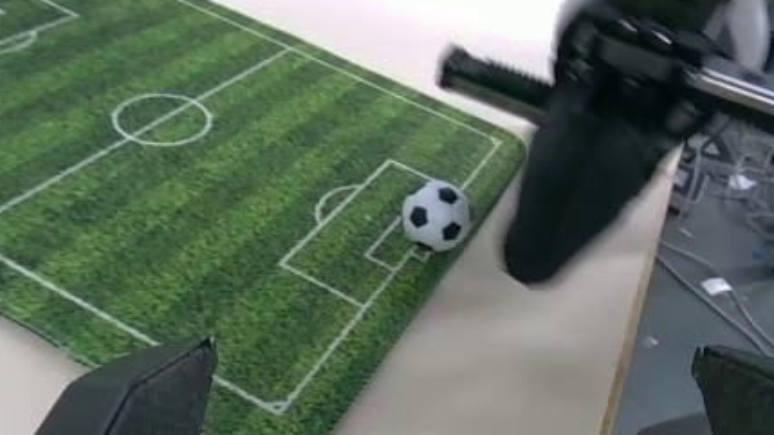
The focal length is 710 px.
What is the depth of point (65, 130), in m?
0.235
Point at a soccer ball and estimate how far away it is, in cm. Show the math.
Location: (435, 217)
Endpoints: (435, 181), (435, 251)
Apparent size = 251 − 181 = 70 px
Physical size ≈ 2.2 cm
Distance from the camera = focal length × physical size ÷ apparent size = 710 × 2.2 ÷ 70 = 22.3 cm
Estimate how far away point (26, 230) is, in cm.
19.8
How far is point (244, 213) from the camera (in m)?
0.224
